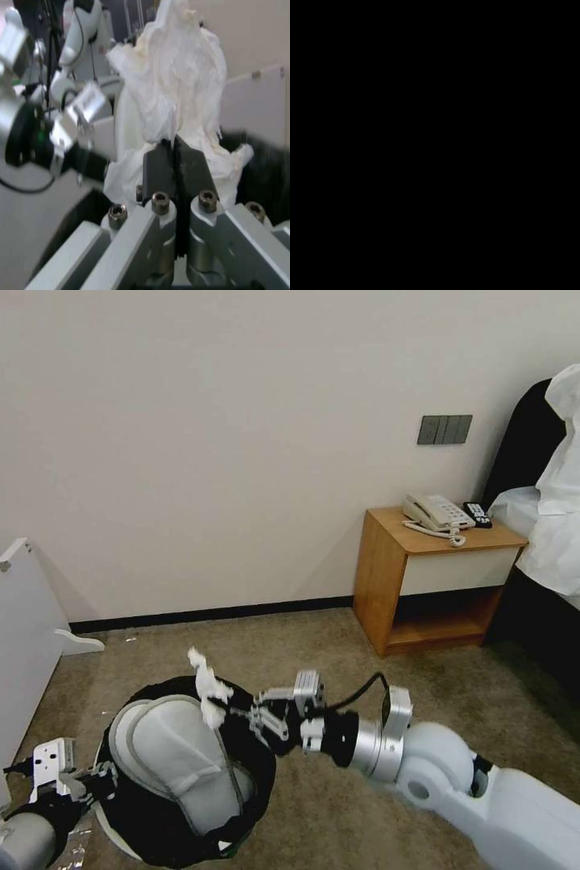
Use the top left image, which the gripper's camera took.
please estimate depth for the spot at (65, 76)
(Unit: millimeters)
approx. 922 mm
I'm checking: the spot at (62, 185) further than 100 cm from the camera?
nope
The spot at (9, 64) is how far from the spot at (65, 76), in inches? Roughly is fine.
approx. 29 in
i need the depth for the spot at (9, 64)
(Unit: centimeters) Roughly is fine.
approx. 23 cm
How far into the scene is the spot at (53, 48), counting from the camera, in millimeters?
approx. 1889 mm
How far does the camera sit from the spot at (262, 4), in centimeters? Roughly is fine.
approx. 97 cm
